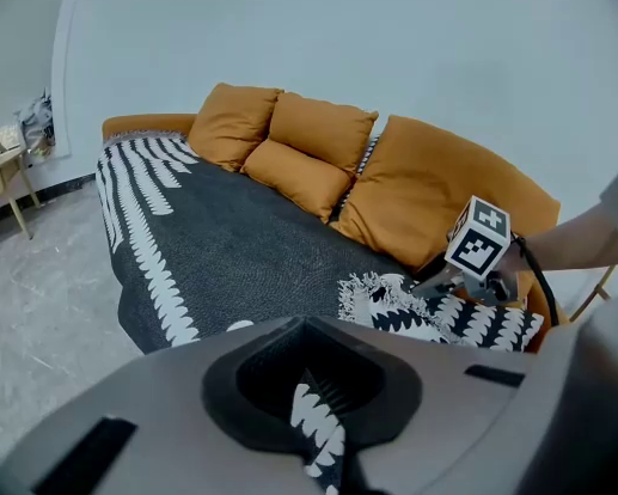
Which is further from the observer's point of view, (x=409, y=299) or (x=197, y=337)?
(x=409, y=299)

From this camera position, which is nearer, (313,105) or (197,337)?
(197,337)

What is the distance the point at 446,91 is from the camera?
13.19 inches

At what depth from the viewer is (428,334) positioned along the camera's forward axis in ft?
0.75

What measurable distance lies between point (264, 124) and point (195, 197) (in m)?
0.37

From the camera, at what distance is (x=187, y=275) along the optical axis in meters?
0.24

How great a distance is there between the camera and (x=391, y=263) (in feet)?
1.26

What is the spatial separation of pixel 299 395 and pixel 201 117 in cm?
100.9

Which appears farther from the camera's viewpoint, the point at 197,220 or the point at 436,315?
the point at 197,220

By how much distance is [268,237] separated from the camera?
355mm

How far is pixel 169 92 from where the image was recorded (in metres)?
0.81

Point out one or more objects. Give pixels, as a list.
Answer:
- white wall [280, 22]

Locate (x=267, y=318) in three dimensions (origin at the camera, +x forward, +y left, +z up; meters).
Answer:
(0.232, 0.055, -0.096)

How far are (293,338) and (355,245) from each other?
1.115 ft

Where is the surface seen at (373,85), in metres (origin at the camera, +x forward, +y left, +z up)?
(0.431, -0.214, 0.511)

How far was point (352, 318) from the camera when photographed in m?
0.26

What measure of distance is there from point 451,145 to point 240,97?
0.72 meters

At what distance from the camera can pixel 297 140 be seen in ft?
1.60
